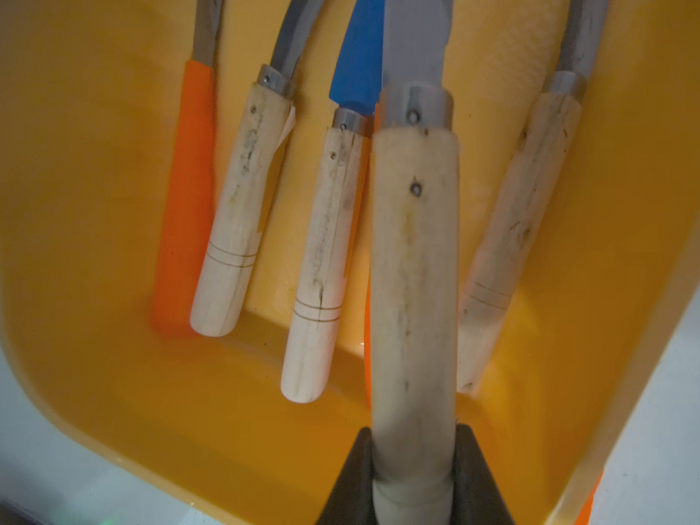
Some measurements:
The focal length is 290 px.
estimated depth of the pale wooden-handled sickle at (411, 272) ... 64 millimetres
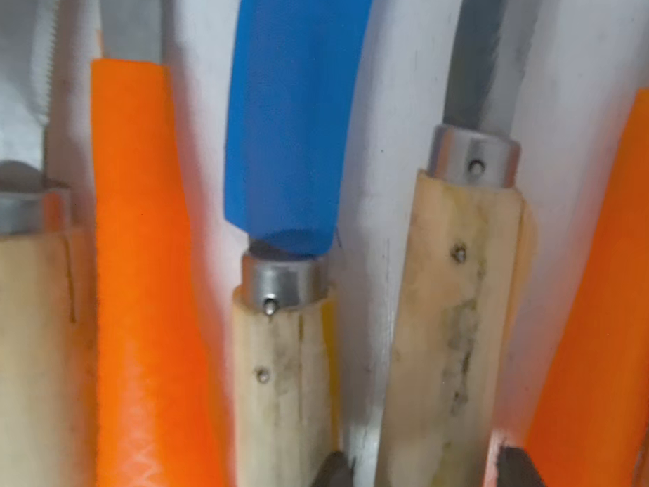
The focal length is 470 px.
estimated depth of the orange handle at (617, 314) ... 86 millimetres
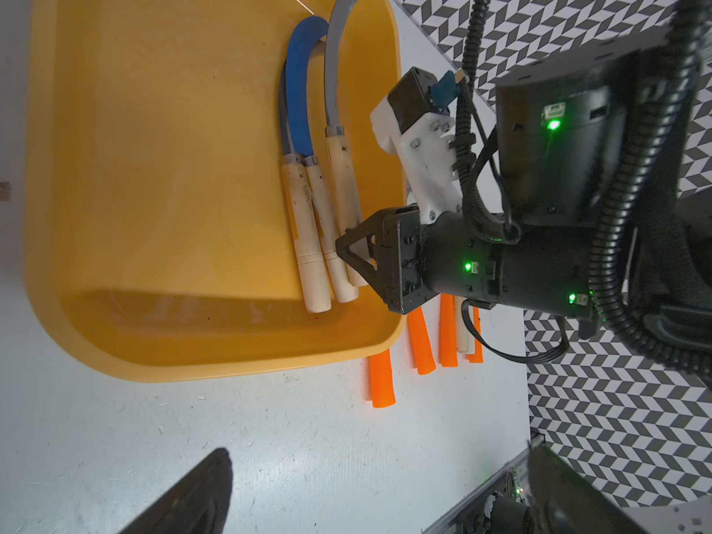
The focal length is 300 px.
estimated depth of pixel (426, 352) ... 395 millimetres
